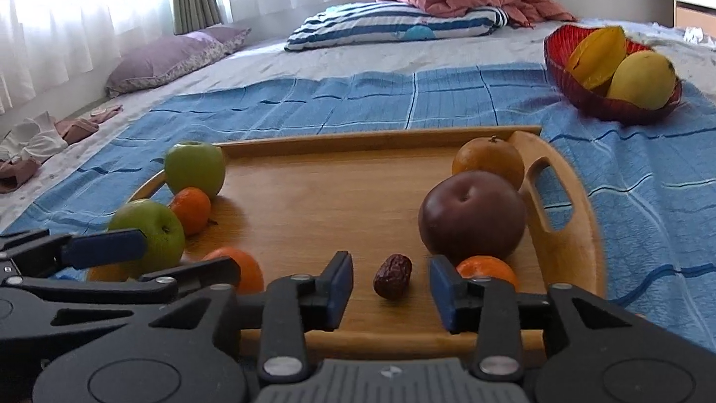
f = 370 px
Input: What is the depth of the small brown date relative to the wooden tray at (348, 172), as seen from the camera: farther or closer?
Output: closer
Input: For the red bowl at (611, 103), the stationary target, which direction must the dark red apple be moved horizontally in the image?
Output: right
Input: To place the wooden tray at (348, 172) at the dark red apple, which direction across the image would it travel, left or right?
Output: right
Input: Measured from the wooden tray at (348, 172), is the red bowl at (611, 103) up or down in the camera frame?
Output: up
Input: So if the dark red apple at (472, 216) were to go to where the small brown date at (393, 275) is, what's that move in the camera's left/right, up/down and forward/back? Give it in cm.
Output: left 4.3, down 3.2, back 0.3
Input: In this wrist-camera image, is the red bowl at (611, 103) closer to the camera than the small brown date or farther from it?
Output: farther
